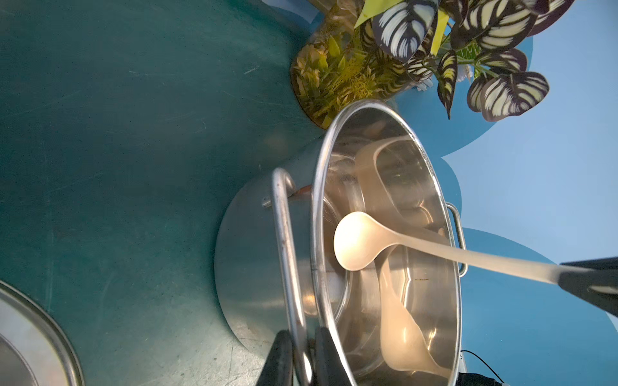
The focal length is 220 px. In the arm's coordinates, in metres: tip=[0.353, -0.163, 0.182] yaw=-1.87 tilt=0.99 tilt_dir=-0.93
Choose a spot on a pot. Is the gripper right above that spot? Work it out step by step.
Pot: pixel (297, 292)
Where the gripper would land: (305, 324)
Error right in the picture ~ -0.003 m
Error up in the picture ~ 0.013 m
Picture right, in the arm's axes = (cos(yaw), sin(yaw)) = (cos(-1.87), sin(-1.87)) = (-0.295, -0.956)
Picture up, in the arm's axes = (-sin(yaw), cos(yaw)) = (0.956, -0.295)
Move = error right * picture right + error up * picture up = -0.003 * (-0.295, -0.956) + 0.013 * (0.956, -0.295) = (0.013, -0.001) m
Target = tip + move = (0.353, -0.163) + (0.013, -0.001) = (0.366, -0.164) m
Distance to move = sqrt(0.013**2 + (-0.001)**2) = 0.013 m
Lined up (within 0.02 m)? 0.013 < 0.02, so yes
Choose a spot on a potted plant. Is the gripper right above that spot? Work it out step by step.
Potted plant: pixel (380, 44)
Where the gripper would land: (305, 324)
Error right in the picture ~ 0.092 m
Error up in the picture ~ 0.217 m
Picture right, in the arm's axes = (cos(yaw), sin(yaw)) = (cos(-1.87), sin(-1.87)) = (-0.295, -0.956)
Picture up, in the arm's axes = (-sin(yaw), cos(yaw)) = (0.956, -0.295)
Move = error right * picture right + error up * picture up = 0.092 * (-0.295, -0.956) + 0.217 * (0.956, -0.295) = (0.180, -0.152) m
Target = tip + move = (0.353, -0.163) + (0.180, -0.152) = (0.533, -0.315) m
Distance to move = sqrt(0.180**2 + (-0.152)**2) = 0.236 m
Lined up (within 0.02 m)? 0.236 >= 0.02, so no
